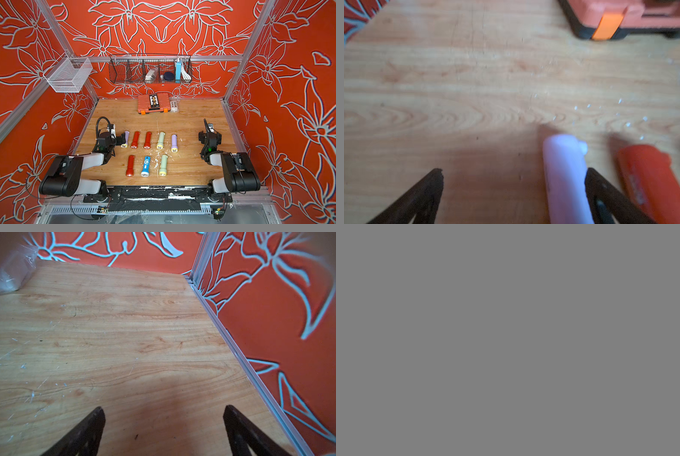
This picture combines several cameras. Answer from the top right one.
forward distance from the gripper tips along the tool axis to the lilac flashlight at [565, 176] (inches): 0.6
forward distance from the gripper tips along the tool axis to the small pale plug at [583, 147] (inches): 1.5
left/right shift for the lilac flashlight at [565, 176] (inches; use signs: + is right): 1.7
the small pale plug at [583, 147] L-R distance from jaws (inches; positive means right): 2.6
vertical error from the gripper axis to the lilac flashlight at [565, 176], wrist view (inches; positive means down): 0.9
